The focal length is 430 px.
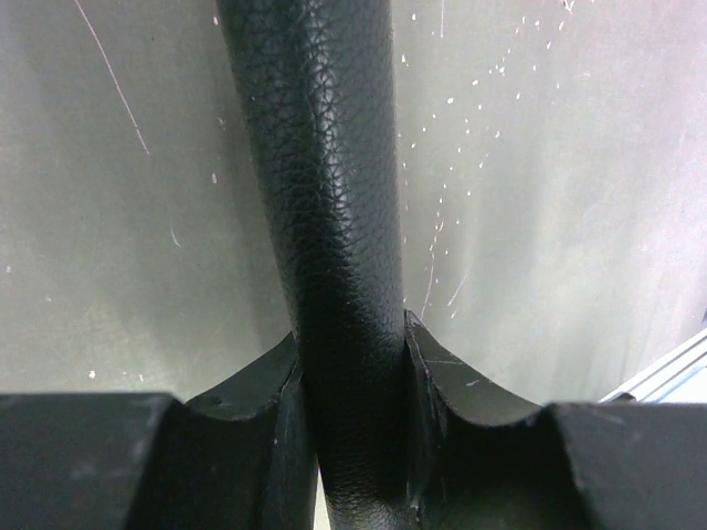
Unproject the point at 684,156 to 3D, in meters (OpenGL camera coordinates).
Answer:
(0.250, 0.084, -0.327)

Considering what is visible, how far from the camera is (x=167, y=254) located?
14.8cm

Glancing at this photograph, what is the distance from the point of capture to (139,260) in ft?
0.470

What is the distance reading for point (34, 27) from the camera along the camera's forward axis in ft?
0.363

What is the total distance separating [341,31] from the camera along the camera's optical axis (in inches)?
2.83

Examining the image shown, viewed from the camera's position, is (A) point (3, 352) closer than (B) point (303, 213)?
No

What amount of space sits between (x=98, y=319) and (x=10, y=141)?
59 millimetres

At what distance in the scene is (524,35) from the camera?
0.658 ft

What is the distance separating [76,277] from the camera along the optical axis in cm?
13.5

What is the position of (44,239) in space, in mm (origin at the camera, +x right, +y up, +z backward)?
(-94, 8, -127)

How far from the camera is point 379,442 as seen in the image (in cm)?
10.9

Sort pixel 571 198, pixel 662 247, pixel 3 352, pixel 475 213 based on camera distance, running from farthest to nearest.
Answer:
pixel 662 247, pixel 571 198, pixel 475 213, pixel 3 352

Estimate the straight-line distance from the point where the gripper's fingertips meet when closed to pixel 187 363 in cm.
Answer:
7.2

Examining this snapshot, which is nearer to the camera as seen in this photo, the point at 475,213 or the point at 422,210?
the point at 422,210

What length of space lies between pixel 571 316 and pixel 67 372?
0.308 m

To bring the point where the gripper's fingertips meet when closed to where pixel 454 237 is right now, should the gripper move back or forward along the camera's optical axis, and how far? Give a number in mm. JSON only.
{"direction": "forward", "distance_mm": 72}

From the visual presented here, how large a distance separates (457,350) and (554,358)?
11.4cm

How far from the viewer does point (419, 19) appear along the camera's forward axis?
169 mm

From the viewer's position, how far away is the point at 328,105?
0.248 feet

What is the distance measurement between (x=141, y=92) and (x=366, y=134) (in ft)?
0.281

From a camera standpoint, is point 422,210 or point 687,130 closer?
point 422,210

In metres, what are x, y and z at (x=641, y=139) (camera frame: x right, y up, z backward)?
(0.190, 0.085, -0.287)

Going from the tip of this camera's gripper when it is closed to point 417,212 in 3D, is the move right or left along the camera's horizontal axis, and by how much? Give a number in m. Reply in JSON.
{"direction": "right", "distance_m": 0.026}

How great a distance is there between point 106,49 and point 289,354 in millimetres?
100

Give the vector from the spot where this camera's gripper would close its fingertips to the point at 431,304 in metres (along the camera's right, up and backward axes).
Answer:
(0.037, -0.001, -0.080)

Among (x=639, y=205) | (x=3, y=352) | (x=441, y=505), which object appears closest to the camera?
(x=441, y=505)
